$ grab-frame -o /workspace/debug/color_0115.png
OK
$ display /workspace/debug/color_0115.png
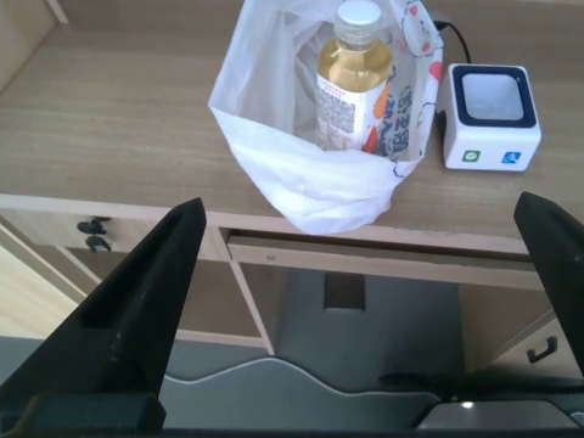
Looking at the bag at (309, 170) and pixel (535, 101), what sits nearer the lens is the bag at (309, 170).
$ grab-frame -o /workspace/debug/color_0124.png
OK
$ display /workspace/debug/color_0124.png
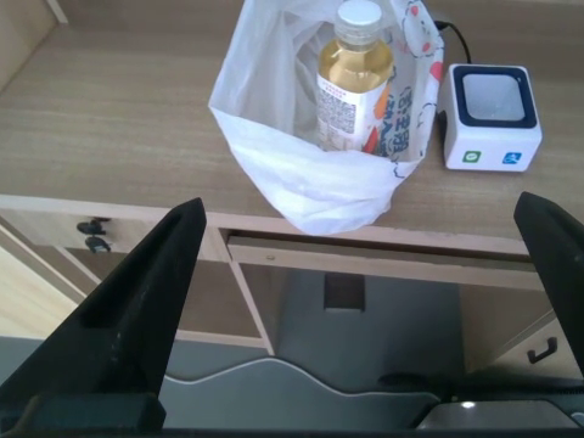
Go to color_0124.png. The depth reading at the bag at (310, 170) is 36 cm.
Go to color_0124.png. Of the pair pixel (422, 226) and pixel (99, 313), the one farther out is pixel (422, 226).
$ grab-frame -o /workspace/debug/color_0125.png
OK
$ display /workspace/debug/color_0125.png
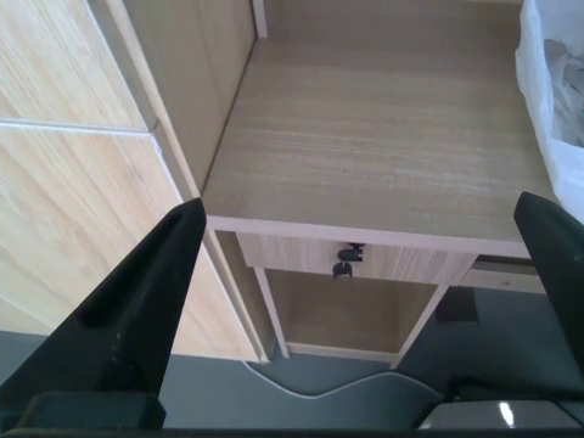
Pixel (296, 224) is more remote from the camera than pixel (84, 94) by 10 cm.
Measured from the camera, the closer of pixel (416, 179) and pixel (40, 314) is pixel (416, 179).
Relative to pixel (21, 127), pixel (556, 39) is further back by 16 cm.
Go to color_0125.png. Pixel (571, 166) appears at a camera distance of 34 cm.
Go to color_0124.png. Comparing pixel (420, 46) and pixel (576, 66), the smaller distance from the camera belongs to pixel (420, 46).
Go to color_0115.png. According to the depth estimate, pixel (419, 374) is 97 cm from the camera.
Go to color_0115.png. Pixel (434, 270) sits 51 cm from the camera.
